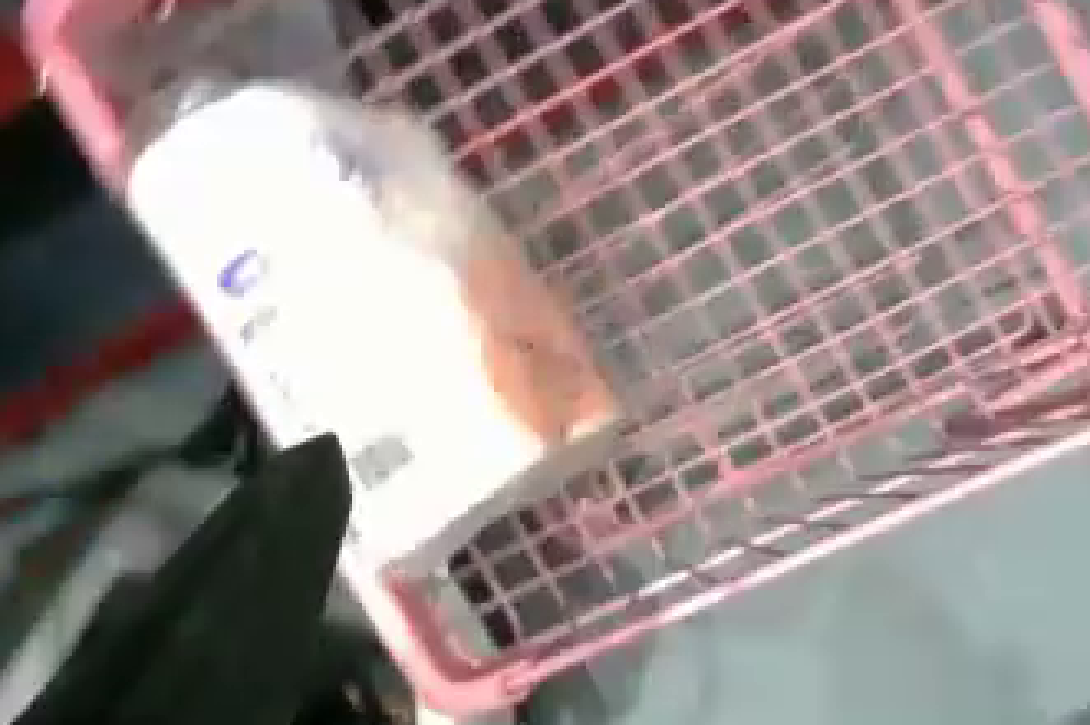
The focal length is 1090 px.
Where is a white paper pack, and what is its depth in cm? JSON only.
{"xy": [337, 301], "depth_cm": 36.9}
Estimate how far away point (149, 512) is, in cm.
90.4
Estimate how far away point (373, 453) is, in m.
0.368
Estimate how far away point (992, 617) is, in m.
1.114
